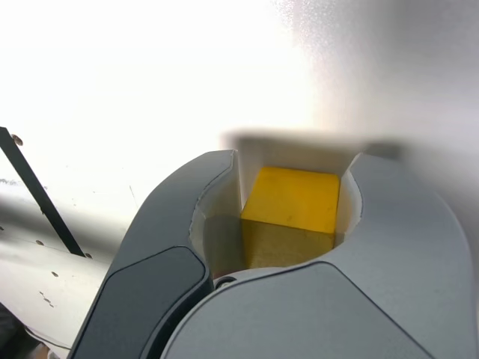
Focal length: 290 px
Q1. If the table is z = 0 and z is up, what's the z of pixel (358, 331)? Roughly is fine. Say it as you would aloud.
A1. ten centimetres

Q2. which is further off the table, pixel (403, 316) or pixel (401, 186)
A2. pixel (403, 316)

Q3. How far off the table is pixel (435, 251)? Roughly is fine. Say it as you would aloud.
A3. eight centimetres

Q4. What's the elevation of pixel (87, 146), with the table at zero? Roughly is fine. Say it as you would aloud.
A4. zero centimetres

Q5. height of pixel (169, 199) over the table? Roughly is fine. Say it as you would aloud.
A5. seven centimetres

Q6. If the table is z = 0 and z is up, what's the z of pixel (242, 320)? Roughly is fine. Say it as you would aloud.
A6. ten centimetres

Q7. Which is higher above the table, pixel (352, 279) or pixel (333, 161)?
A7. pixel (352, 279)

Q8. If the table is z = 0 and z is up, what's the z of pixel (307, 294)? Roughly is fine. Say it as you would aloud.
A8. nine centimetres

